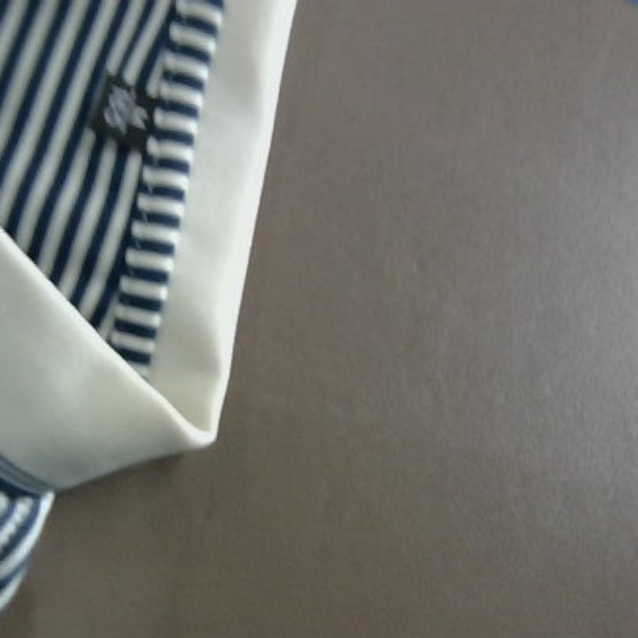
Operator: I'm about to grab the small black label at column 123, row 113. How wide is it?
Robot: Close to 1.3 cm.
